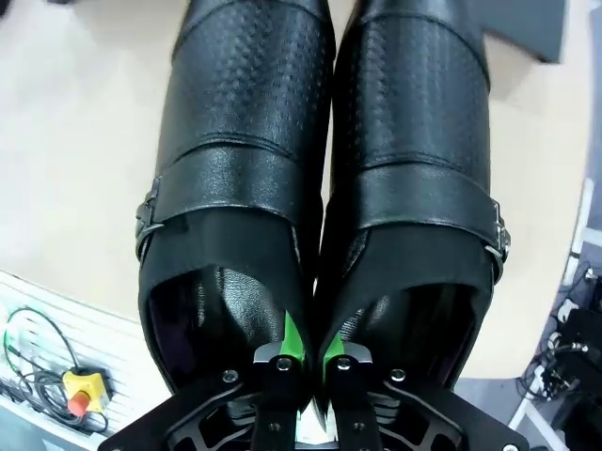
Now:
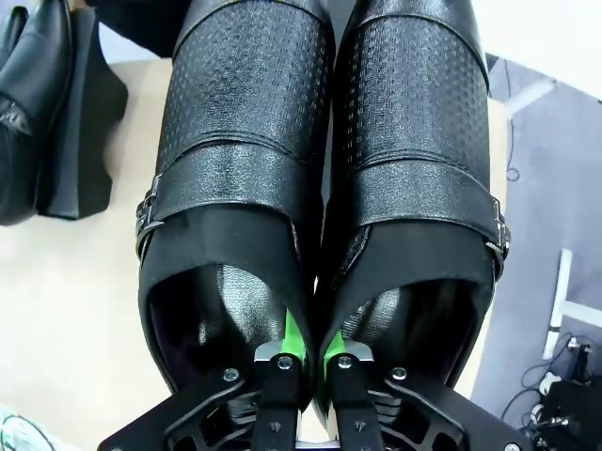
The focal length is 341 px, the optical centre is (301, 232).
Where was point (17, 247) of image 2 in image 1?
[70, 61]
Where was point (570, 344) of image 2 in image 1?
[587, 275]
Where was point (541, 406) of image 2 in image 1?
[558, 334]
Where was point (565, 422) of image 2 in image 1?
[585, 348]
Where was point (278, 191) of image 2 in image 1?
moved
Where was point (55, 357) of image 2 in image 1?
[104, 183]
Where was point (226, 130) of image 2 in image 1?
moved
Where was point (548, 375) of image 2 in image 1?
[567, 302]
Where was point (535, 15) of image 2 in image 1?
out of view
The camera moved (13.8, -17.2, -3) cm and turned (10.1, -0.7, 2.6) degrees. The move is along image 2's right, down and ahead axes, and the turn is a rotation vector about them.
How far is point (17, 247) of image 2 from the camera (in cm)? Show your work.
Match in image 1: (70, 61)
Lens distortion: too large to triangulate
Depth ≈ 40.0 cm
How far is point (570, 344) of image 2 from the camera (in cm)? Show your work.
Match in image 1: (587, 275)
Lens distortion: too large to triangulate
Depth ≈ 113.4 cm
